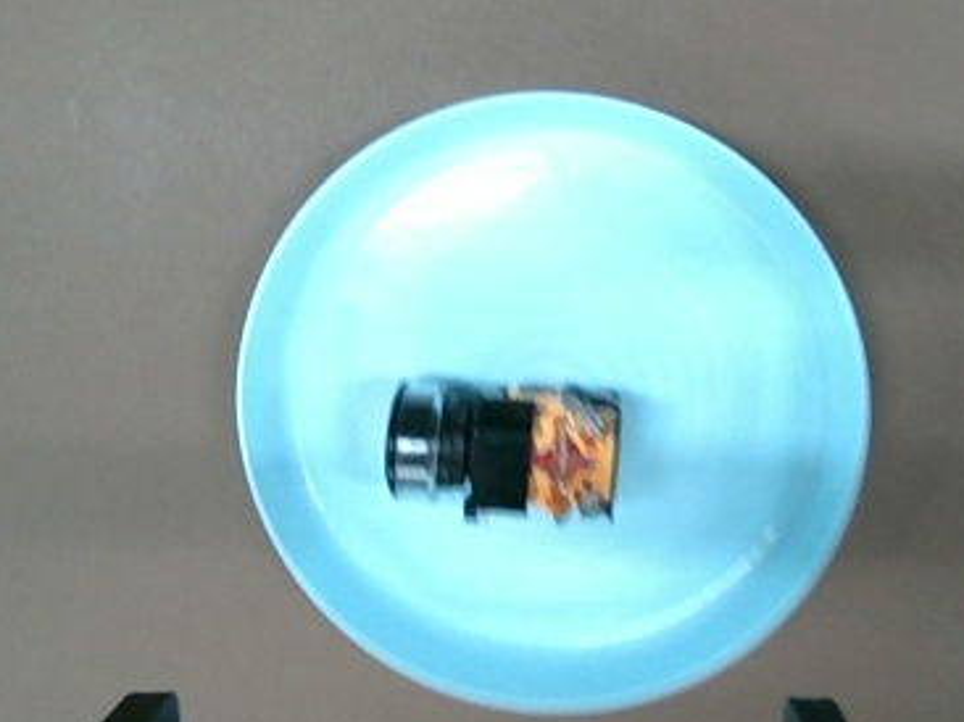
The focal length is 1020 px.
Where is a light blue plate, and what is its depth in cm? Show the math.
Location: (528, 235)
Edges: (238, 403), (867, 403)
Size in pixels = 867 - 238 = 629 px
True size ≈ 18.6 cm
Distance from the camera = focal length × true size / size in pixels = 1020 × 18.6 / 629 = 30.2 cm
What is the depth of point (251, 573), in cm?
33.6
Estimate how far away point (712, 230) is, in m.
0.296
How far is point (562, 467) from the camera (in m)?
0.293
